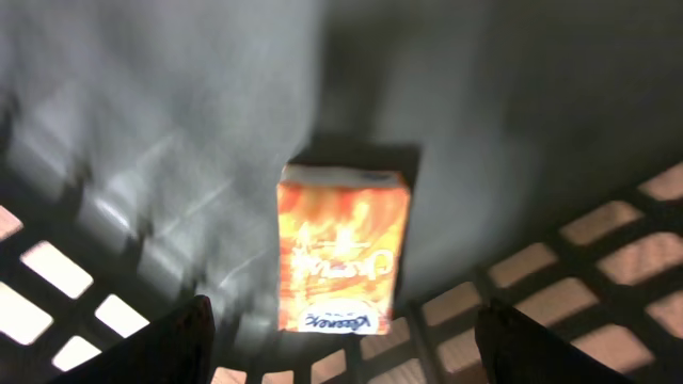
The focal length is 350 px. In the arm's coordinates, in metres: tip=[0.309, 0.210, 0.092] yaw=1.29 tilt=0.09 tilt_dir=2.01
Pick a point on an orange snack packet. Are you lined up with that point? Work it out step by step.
Orange snack packet: at (343, 204)
Where the gripper would land: (332, 231)
Gap right in the picture ≈ 0.004 m
Gap up in the picture ≈ 0.013 m
Picture right, in the arm's axes = (cos(yaw), sin(yaw)) = (cos(1.29), sin(1.29)) = (0.277, 0.961)
Picture up, in the arm's axes = (-sin(yaw), cos(yaw)) = (-0.961, 0.277)
Move = gap right × picture right + gap up × picture up = 0.004 × (0.277, 0.961) + 0.013 × (-0.961, 0.277) = (-0.011, 0.007) m
Goal = tip + move = (0.309, 0.210) + (-0.011, 0.007) = (0.298, 0.217) m
Distance to move = √((-0.011)² + 0.007²) = 0.013 m
Lined up (within 0.02 m)? 0.013 < 0.02, so yes
